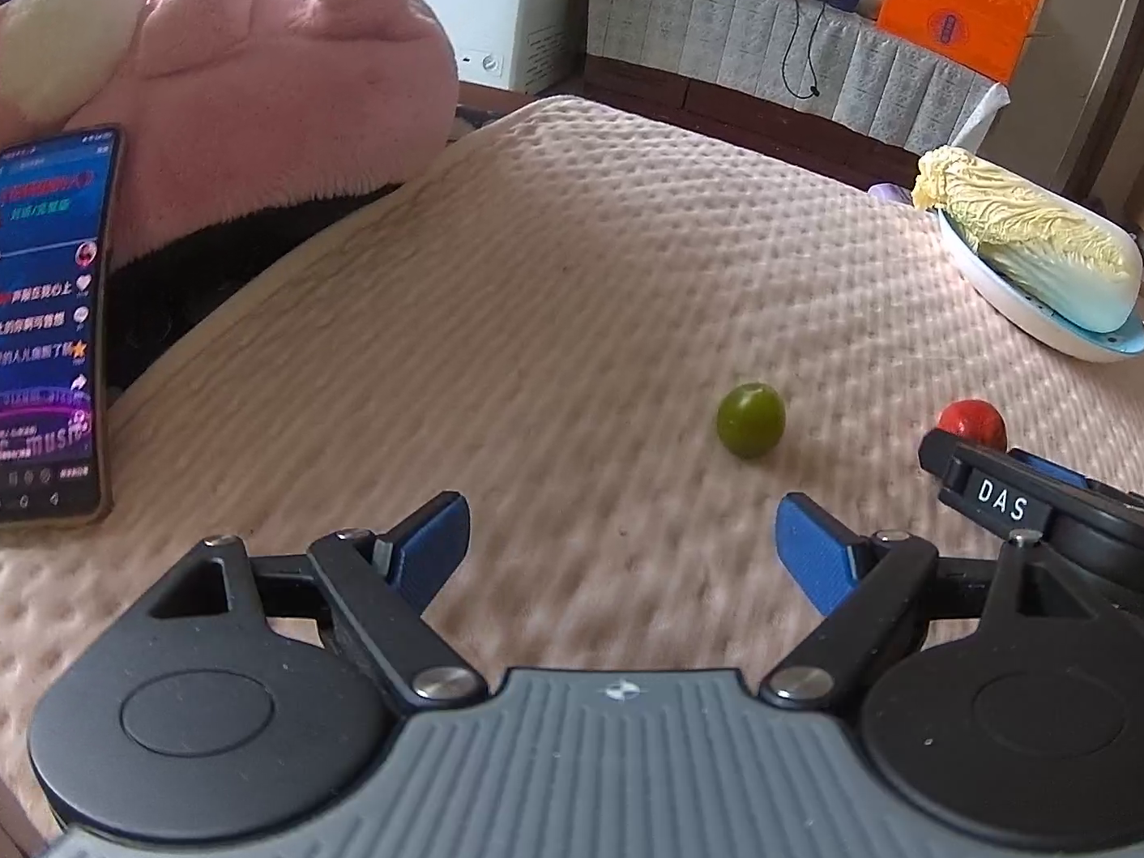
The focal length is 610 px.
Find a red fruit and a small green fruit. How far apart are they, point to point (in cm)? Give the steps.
Red fruit: pixel (971, 418), depth ≈ 23.1 cm
Small green fruit: pixel (749, 418), depth ≈ 21.9 cm
Offset in the image plane ≈ 10.4 cm
Depth offset = 23.1 − 21.9 = 1.2 cm
Distance = √(offset in the image plane² + depth offset²) = √(10.4² + 1.2²) = 10.5 cm
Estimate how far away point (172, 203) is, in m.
0.20
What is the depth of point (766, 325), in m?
0.29
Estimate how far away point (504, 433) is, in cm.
21.4
